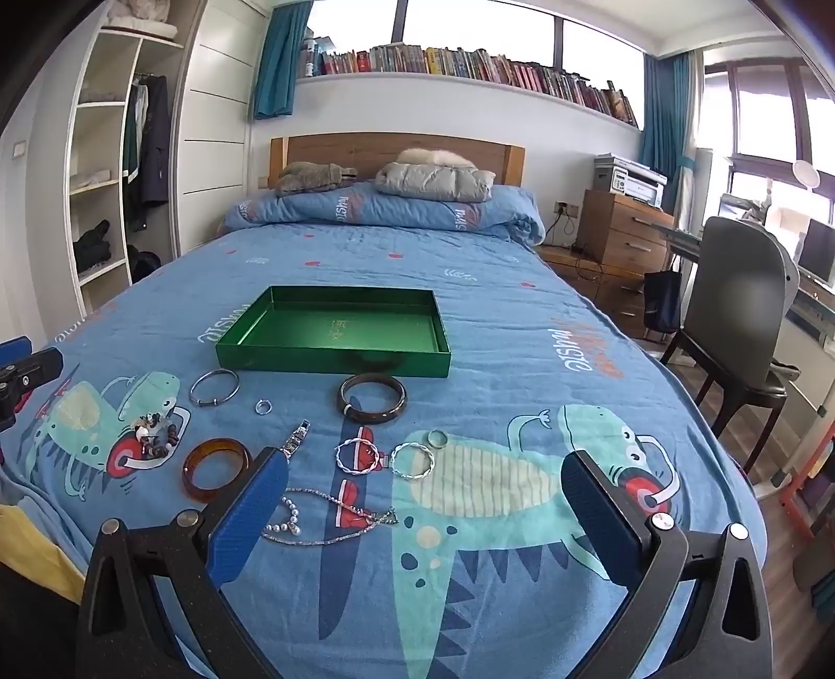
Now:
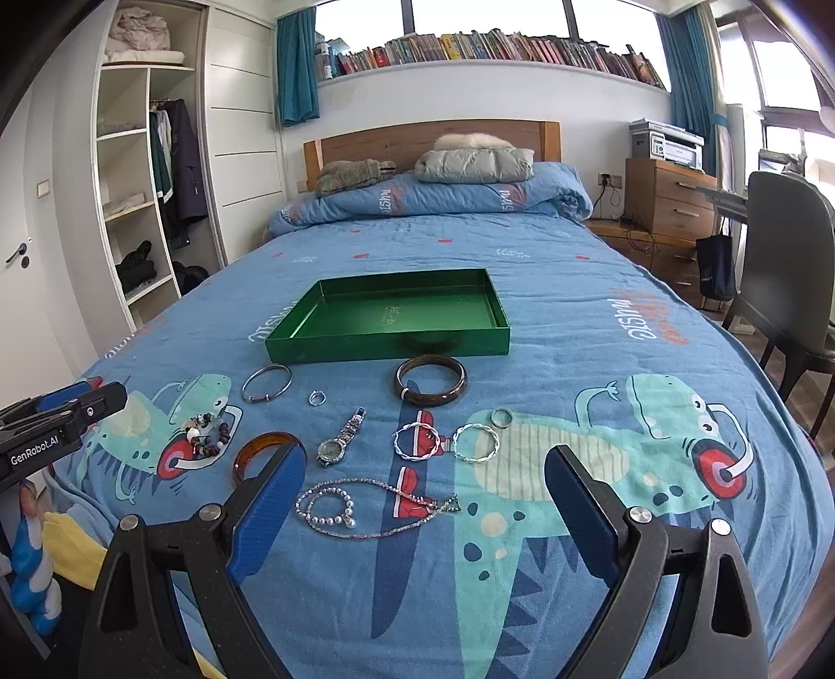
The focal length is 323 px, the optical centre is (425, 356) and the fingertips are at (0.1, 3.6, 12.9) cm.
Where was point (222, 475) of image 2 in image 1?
[170, 477]
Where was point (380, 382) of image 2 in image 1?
[325, 396]
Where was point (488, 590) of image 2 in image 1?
[424, 596]
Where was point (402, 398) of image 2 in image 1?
[345, 413]
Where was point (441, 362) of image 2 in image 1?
[383, 381]
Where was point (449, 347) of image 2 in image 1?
[391, 367]
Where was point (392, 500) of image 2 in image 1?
[334, 511]
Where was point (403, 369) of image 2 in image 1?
[346, 384]
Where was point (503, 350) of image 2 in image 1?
[443, 373]
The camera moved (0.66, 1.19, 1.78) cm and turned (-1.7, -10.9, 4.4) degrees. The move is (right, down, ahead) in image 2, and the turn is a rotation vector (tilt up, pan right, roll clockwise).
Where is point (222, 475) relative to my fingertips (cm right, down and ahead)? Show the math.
Same point in image 1: (170, 477)
Lens distortion: too large to triangulate
Estimated depth ≈ 25.1 cm
Right of the camera ≈ -19.6 cm
Down from the camera ≈ 11.5 cm
From the fingertips = (right, down, depth) - fingertips = (-19.6, 11.5, 25.1) - (0.1, 3.6, 12.9) = (-19.7, 7.9, 12.2) cm
Between the fingers? no
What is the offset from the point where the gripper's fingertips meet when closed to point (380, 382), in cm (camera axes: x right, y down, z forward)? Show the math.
Same point in image 1: (325, 396)
Lens distortion: too large to triangulate
Estimated depth ≈ 34.1 cm
Right of the camera = (x - centre x) * depth / focal length = (380 - 425) * 34.1 / 323 = -4.8 cm
Down from the camera = (y - centre y) * depth / focal length = (382 - 356) * 34.1 / 323 = 2.7 cm
From the fingertips = (right, down, depth) - fingertips = (-4.8, 2.7, 34.1) - (0.1, 3.6, 12.9) = (-4.9, -0.9, 21.2) cm
Between the fingers? no
